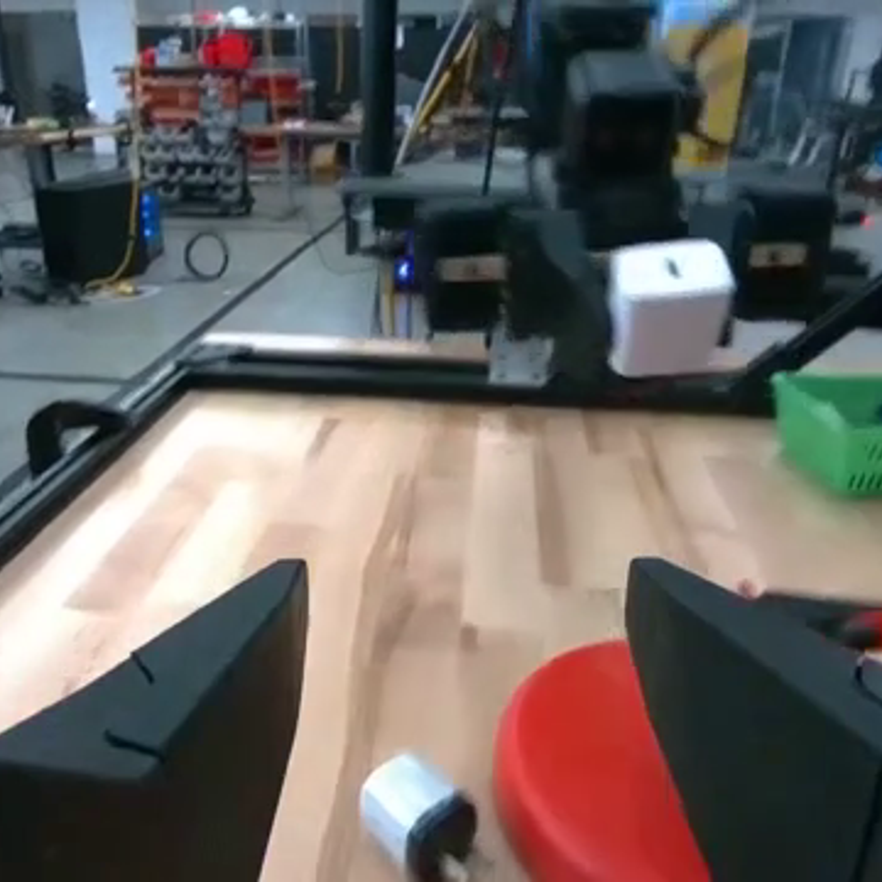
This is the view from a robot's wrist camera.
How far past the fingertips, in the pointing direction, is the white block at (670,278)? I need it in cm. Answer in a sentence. Measured along the approach axis, the fingertips are short of the white block at (670,278) by 19.3 cm.
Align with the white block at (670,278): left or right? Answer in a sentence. With the gripper as reference, the white block at (670,278) sits to the right.
